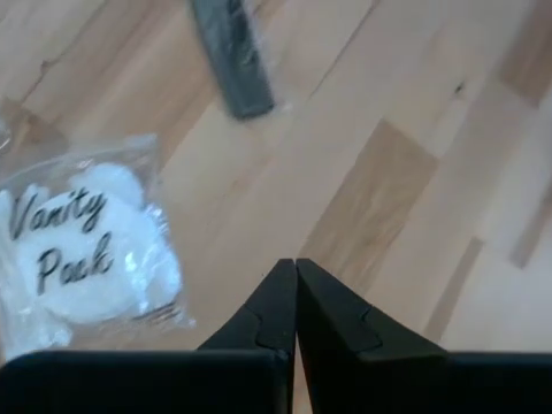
More than 50 cm between the camera and the point at 534,119?
1. Yes
2. No
2
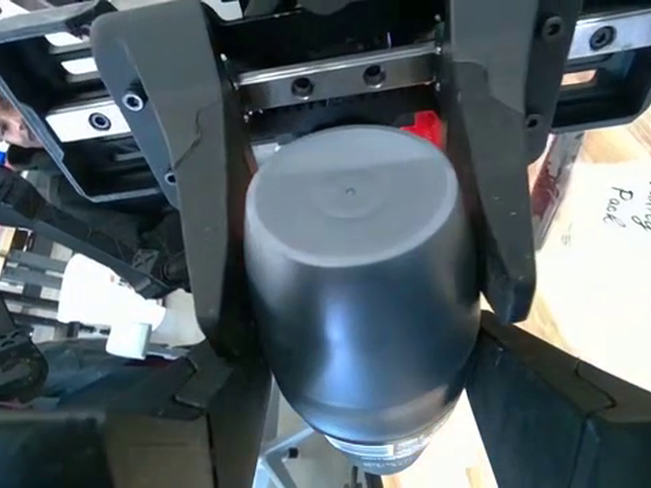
More than 5 cm between the camera and the point at 334,170?
1. No
2. Yes
2
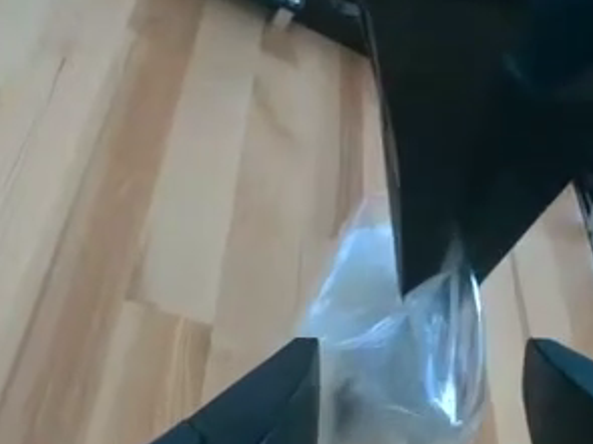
More than 60 cm between the camera and the point at 137,300?
1. Yes
2. No
2
